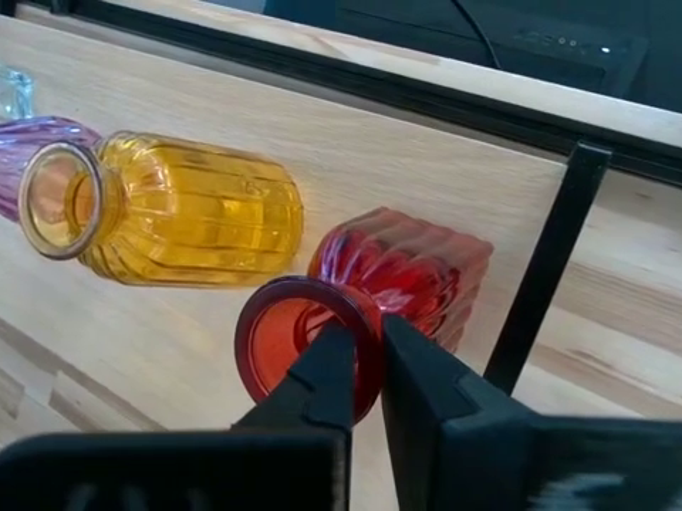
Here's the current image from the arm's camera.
The surface at (162, 376) further away than the surface at (516, 222)? Return a boolean. True
Which is the far one, the surface at (564, 213) or the surface at (434, 100)? surface at (434, 100)
Give the depth of the surface at (141, 173) relative to the camera. (Unit: centimetres) 14.4
Judging from the image, how far is the surface at (333, 34) from the surface at (516, 222), in centimetres? 26.4
Find the distance between the surface at (564, 213) and the surface at (162, 376). (Unit: centimetres) 21.8
